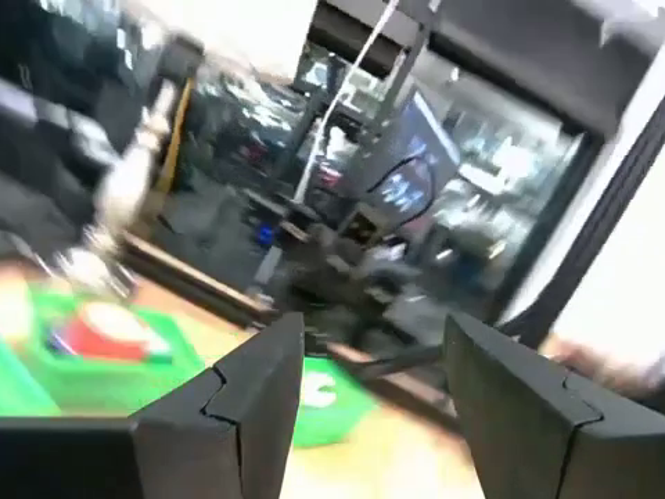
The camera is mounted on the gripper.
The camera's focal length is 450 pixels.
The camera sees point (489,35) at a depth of 10.6ft.
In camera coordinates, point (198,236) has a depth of 11.2ft.
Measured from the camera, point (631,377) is 10.5ft away.
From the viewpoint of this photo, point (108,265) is 1.9ft away.
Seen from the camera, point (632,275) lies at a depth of 10.7ft.
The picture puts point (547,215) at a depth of 12.0ft.
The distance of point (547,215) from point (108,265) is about 12.2ft.
